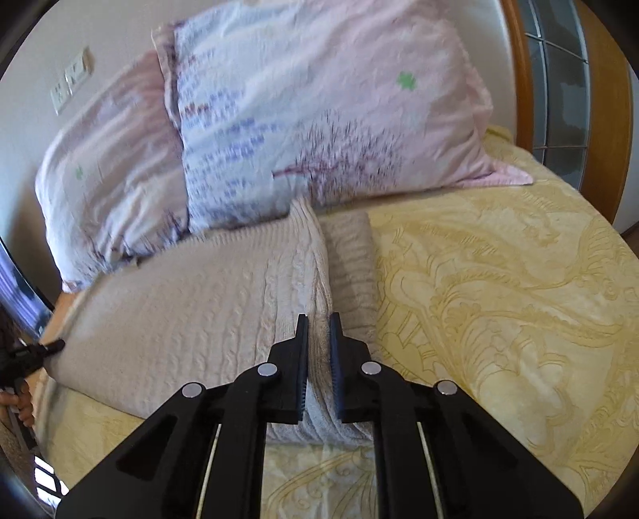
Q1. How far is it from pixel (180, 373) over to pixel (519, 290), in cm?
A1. It comes to 27.1 centimeters.

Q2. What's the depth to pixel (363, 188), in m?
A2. 0.261 meters.

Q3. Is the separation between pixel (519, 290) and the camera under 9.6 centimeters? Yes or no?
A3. no

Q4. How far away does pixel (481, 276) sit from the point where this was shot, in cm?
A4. Roughly 16.6 centimeters.

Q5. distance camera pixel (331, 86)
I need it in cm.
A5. 20.8 centimeters from the camera.

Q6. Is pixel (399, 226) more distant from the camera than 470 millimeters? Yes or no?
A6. no

